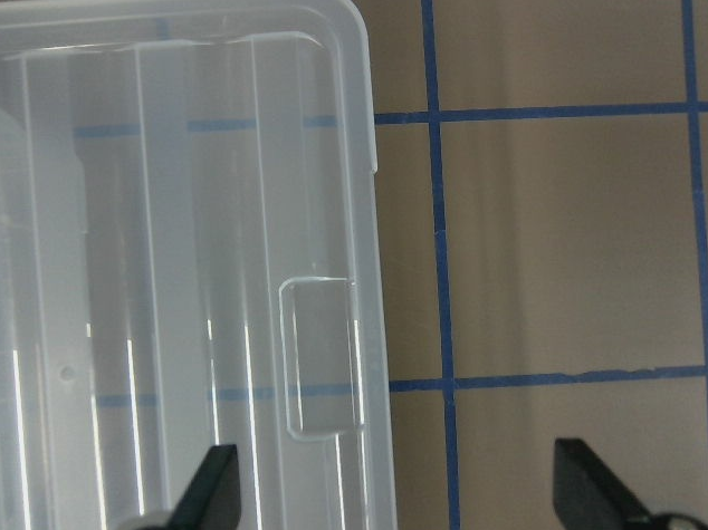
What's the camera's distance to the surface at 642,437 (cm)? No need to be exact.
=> approximately 47 cm
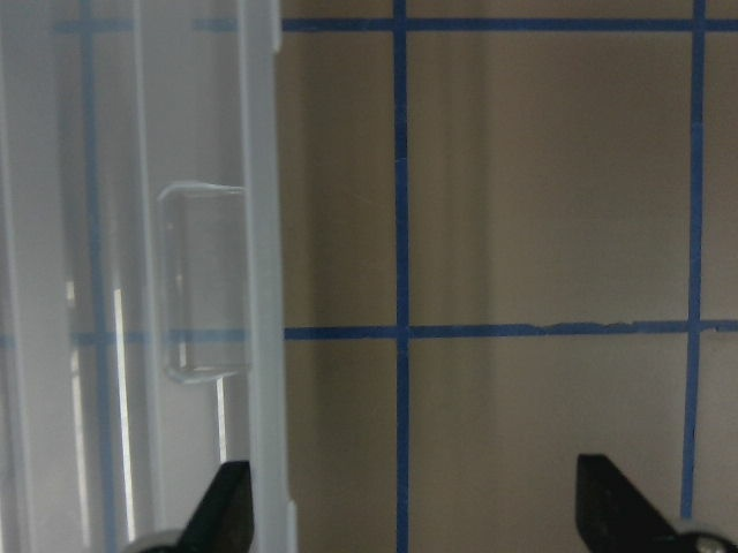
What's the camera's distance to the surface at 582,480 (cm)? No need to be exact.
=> approximately 14 cm
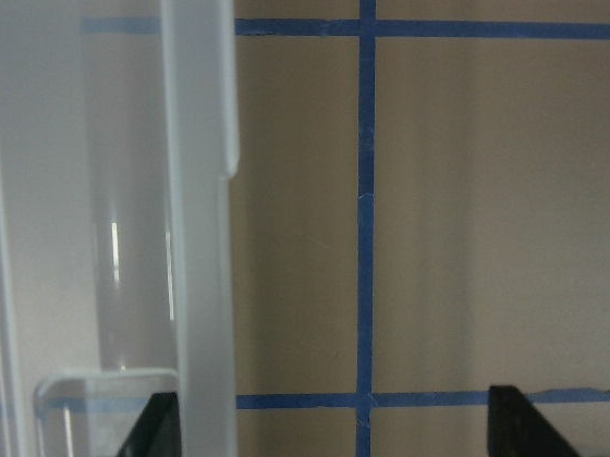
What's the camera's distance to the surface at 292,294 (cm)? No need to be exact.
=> approximately 33 cm
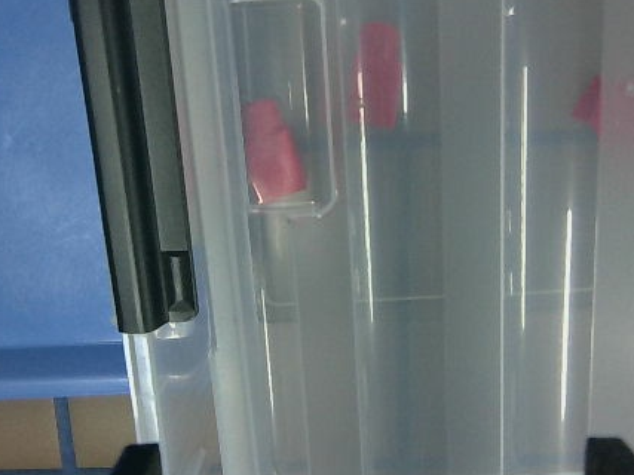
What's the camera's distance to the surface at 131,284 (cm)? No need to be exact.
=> approximately 27 cm
